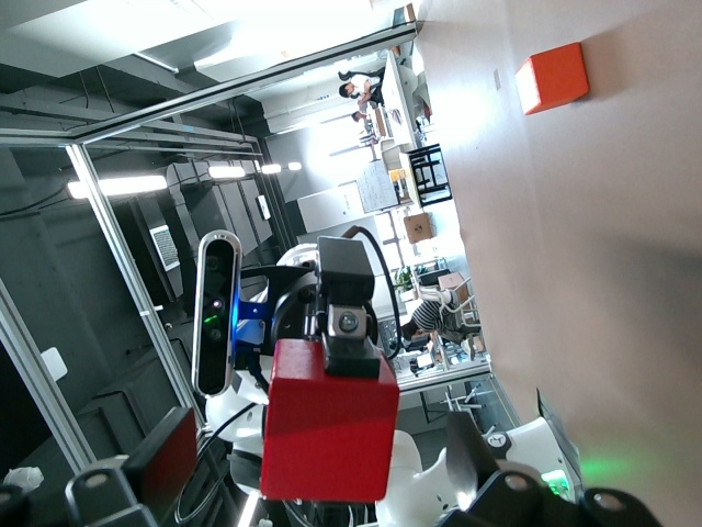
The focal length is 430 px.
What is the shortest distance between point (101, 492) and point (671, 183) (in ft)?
1.311

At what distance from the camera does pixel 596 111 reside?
411mm

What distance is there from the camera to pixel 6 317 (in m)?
0.972

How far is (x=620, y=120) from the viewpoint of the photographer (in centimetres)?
37.4

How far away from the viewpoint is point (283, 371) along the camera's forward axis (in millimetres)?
215

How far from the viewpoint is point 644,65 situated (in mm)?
328

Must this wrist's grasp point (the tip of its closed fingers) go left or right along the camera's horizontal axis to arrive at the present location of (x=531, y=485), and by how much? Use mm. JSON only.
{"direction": "right", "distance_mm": 54}

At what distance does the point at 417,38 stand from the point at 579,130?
1002 mm

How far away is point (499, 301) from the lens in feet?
3.500

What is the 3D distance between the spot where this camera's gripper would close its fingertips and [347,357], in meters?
0.054

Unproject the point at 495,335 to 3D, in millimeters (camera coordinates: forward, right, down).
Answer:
(1231, 411, 204)

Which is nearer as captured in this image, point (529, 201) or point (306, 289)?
point (306, 289)

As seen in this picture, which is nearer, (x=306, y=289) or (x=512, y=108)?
(x=306, y=289)

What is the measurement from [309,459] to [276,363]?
52 millimetres

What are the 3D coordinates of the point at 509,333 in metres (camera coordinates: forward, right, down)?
(1.042, 0.383, 0.167)

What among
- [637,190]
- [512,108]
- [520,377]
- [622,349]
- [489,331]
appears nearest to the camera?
[637,190]

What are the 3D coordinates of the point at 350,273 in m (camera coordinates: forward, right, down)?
(0.241, -0.002, 0.005)

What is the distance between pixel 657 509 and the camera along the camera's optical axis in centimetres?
49.0

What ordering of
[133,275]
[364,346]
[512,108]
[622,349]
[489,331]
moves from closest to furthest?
[364,346]
[622,349]
[512,108]
[489,331]
[133,275]

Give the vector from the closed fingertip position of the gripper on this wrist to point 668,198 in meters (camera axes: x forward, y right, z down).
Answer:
(0.171, 0.262, -0.113)

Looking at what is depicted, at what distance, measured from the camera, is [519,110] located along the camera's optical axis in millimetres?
607

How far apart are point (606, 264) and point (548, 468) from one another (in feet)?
1.694

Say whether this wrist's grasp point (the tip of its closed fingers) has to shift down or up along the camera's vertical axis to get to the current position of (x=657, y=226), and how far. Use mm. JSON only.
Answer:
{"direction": "up", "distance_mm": 93}

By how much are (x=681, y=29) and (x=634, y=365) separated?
328 mm

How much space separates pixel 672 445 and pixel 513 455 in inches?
17.47

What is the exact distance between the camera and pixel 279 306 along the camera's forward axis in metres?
0.344

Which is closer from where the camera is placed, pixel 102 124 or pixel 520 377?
pixel 520 377
